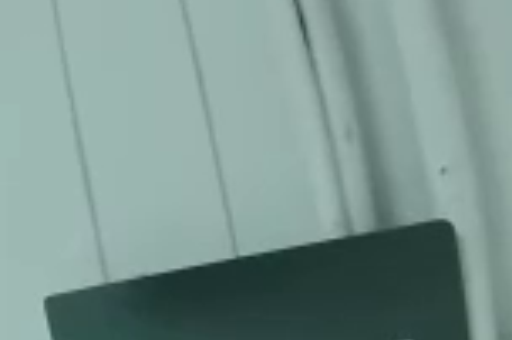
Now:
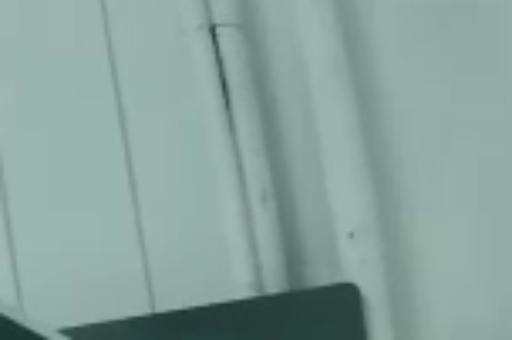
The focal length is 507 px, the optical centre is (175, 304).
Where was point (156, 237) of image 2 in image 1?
[237, 179]
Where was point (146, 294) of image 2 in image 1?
[229, 237]
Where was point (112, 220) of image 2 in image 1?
[191, 166]
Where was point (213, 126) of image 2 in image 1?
[292, 62]
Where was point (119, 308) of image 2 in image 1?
[201, 253]
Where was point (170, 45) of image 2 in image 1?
out of view
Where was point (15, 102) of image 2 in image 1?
[86, 53]
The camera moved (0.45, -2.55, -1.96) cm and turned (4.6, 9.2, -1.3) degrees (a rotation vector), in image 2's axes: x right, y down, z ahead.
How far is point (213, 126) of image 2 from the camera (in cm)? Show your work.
Same point in image 1: (292, 62)
Lens distortion: too large to triangulate
Depth by eye ≈ 96.0 cm
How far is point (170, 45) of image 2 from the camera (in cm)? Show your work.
Same point in image 1: out of view, so can't triangulate
Depth by eye ≈ 104.2 cm
